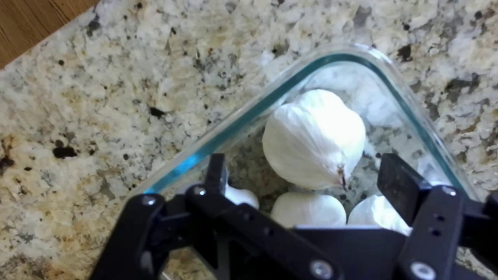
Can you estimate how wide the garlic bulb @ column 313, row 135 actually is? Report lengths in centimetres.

roughly 5.6 centimetres

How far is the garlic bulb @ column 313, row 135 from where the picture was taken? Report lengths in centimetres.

I'd say 15.4 centimetres.

